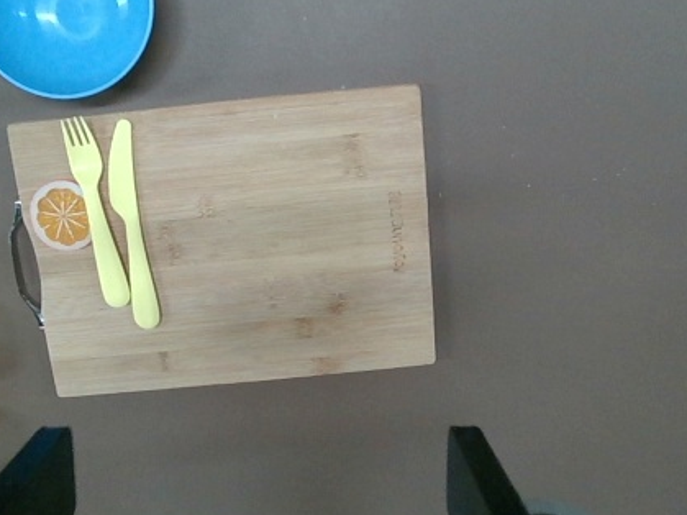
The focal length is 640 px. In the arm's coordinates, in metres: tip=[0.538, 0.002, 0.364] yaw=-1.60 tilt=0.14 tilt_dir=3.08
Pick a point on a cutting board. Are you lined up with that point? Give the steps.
Cutting board: at (284, 202)
Going straight down, the gripper lands at: (290, 178)
Error right in the image ≈ -0.005 m
Error up in the image ≈ -0.019 m
Image right, in the arm's axes = (cos(yaw), sin(yaw)) = (cos(-1.60), sin(-1.60)) = (-0.029, -1.000)
Image up, in the arm's axes = (-sin(yaw), cos(yaw)) = (1.000, -0.029)
Move = error right × image right + error up × image up = -0.005 × (-0.029, -1.000) + (-0.019) × (1.000, -0.029) = (-0.019, 0.006) m
Goal = tip + move = (0.538, 0.002) + (-0.019, 0.006) = (0.519, 0.008) m
Distance to move = √((-0.019)² + 0.006²) = 0.01992 m
Lined up (within 0.02 m)? 0.01992 < 0.02, so yes
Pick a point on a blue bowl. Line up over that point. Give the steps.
Blue bowl: at (58, 0)
Going straight down, the gripper lands at: (290, 178)
Error right in the image ≈ -0.175 m
Error up in the image ≈ 0.142 m
Image right, in the arm's axes = (cos(yaw), sin(yaw)) = (cos(-1.60), sin(-1.60)) = (-0.029, -1.000)
Image up, in the arm's axes = (-sin(yaw), cos(yaw)) = (1.000, -0.029)
Move = error right × image right + error up × image up = -0.175 × (-0.029, -1.000) + 0.142 × (1.000, -0.029) = (0.147, 0.171) m
Goal = tip + move = (0.538, 0.002) + (0.147, 0.171) = (0.685, 0.173) m
Distance to move = √(0.147² + 0.171²) = 0.225 m
Lined up before moving (within 0.02 m)? 0.225 ≥ 0.02, so no
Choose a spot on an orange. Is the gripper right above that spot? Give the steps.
Orange: at (58, 205)
Going straight down, the gripper lands at: (290, 178)
Error right in the image ≈ -0.189 m
Error up in the image ≈ -0.018 m
Image right, in the arm's axes = (cos(yaw), sin(yaw)) = (cos(-1.60), sin(-1.60)) = (-0.029, -1.000)
Image up, in the arm's axes = (-sin(yaw), cos(yaw)) = (1.000, -0.029)
Move = error right × image right + error up × image up = -0.189 × (-0.029, -1.000) + (-0.018) × (1.000, -0.029) = (-0.013, 0.190) m
Goal = tip + move = (0.538, 0.002) + (-0.013, 0.190) = (0.525, 0.192) m
Distance to move = √((-0.013)² + 0.190²) = 0.190 m
Lined up (within 0.02 m)? 0.190 ≥ 0.02, so no
